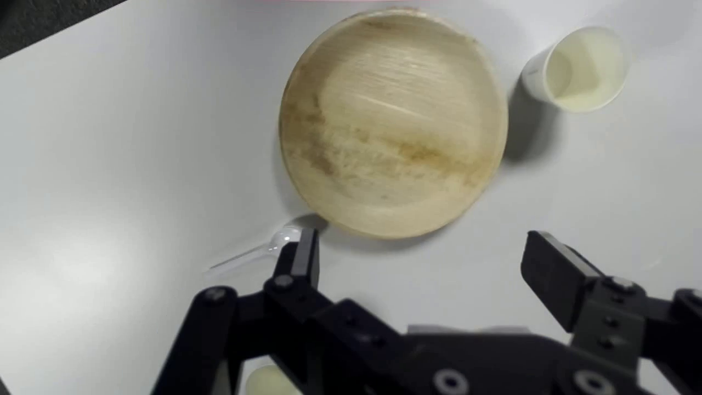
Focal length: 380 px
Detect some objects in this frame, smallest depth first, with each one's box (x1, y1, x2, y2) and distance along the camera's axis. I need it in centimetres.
- white plastic cup: [522, 26, 631, 112]; 40.9 cm
- round wooden plate: [279, 9, 508, 239]; 43.9 cm
- clear plastic spoon: [205, 225, 302, 279]; 50.6 cm

